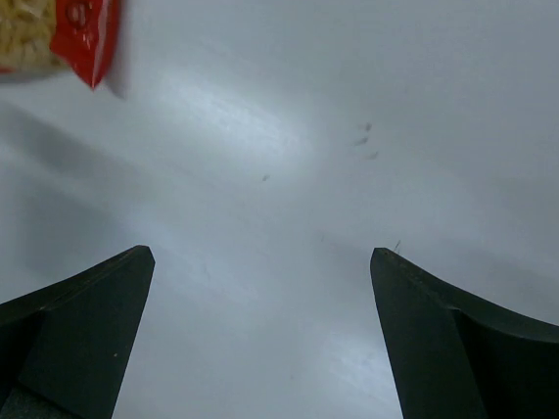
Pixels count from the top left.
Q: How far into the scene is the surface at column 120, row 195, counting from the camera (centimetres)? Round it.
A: Approximately 35cm
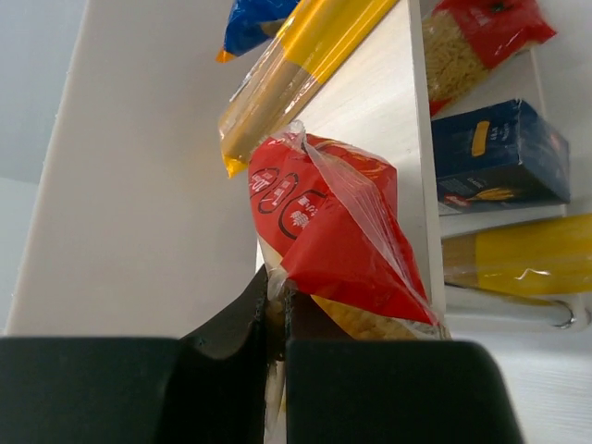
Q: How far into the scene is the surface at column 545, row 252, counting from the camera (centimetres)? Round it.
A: Approximately 39cm
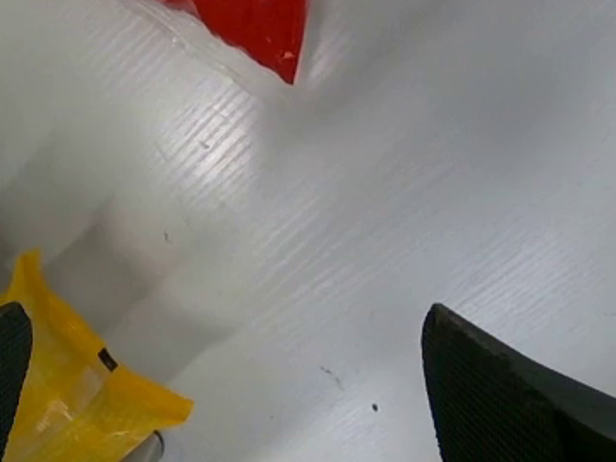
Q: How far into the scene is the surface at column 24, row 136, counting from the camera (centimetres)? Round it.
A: Approximately 32cm
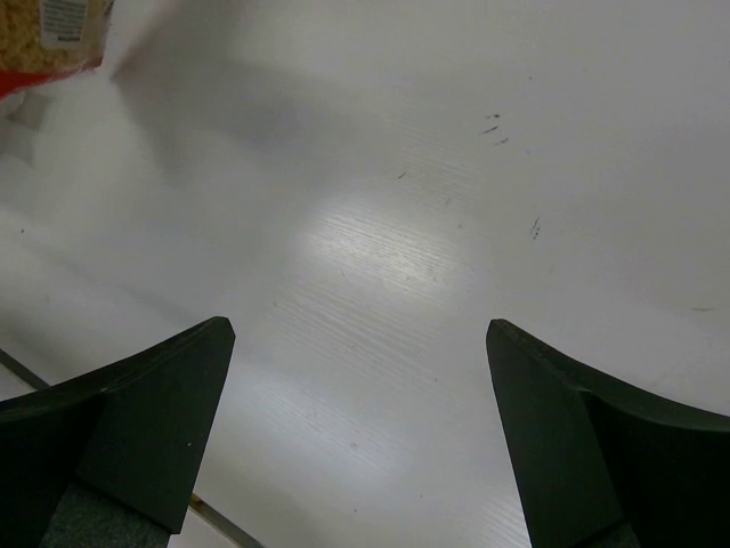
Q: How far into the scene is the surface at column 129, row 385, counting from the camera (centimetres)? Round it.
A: Approximately 9cm
